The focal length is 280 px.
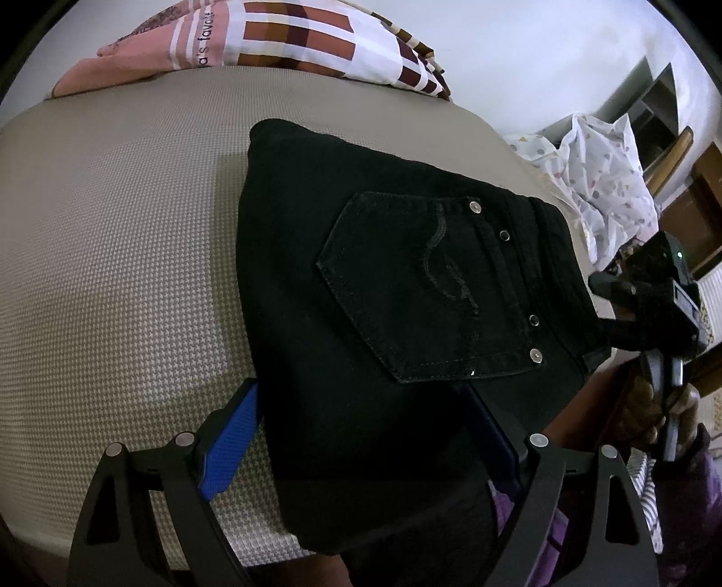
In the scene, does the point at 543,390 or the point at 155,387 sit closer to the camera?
the point at 155,387

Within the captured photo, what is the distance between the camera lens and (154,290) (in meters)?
0.12

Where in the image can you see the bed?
(113, 252)

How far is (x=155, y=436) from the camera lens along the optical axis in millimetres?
89

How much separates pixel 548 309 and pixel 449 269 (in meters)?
0.09

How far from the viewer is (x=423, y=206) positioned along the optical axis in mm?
157

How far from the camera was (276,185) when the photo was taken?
126 mm

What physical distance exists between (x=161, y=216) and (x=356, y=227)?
0.408 ft

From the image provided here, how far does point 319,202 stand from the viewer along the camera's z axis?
131 mm

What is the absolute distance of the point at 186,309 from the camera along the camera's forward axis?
120 mm

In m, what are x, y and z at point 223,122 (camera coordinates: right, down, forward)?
(-0.128, -0.168, 0.191)

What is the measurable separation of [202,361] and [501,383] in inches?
5.84

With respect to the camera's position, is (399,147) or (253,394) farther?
(399,147)

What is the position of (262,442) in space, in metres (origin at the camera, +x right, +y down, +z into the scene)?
(-0.045, 0.062, 0.109)

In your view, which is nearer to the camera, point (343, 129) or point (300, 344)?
point (300, 344)

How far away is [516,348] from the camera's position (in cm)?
14.1

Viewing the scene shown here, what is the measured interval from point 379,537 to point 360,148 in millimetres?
204

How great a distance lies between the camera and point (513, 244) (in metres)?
0.17
